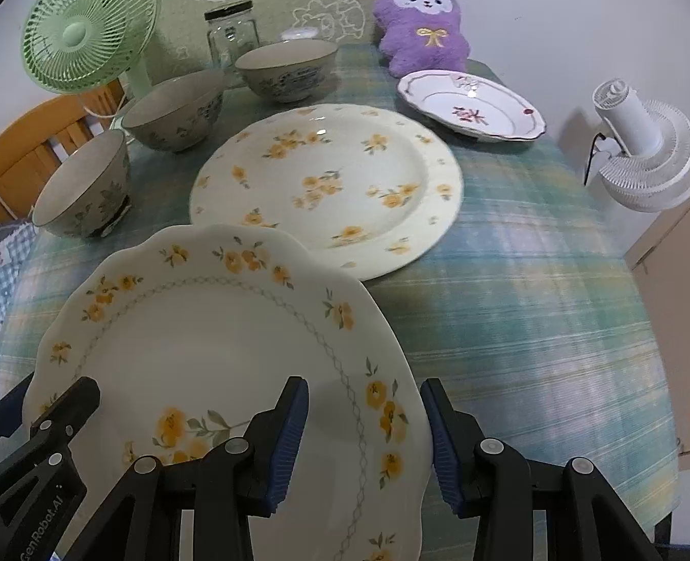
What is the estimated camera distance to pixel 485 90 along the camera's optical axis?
13.03 inches

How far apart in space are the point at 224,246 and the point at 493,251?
0.184m

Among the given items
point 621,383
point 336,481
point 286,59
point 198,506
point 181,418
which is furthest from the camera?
point 286,59

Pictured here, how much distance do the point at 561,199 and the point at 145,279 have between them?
346mm

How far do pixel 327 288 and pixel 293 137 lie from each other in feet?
0.657

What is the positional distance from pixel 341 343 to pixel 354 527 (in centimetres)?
7.2

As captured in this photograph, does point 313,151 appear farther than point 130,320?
Yes

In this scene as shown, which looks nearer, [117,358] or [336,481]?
[336,481]

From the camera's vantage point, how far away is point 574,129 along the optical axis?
559 millimetres

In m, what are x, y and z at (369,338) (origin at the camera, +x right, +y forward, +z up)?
(0.009, 0.114, -0.021)

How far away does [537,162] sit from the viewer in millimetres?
280

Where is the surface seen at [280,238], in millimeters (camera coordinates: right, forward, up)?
(-28, 136, 19)

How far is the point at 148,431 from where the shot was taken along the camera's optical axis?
116 mm

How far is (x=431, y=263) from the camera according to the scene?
8.39 inches

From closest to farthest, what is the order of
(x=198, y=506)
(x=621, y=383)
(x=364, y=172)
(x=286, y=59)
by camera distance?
(x=198, y=506), (x=621, y=383), (x=364, y=172), (x=286, y=59)

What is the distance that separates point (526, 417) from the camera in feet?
0.505

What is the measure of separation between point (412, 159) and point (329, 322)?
0.170 metres

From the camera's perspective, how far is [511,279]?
0.670 feet

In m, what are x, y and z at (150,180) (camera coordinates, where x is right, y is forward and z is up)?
(-0.217, 0.290, 0.115)

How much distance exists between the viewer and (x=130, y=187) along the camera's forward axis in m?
0.289

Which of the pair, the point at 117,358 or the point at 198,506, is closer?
the point at 198,506

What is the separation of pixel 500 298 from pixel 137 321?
0.224 m

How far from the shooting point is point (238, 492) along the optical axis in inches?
2.29
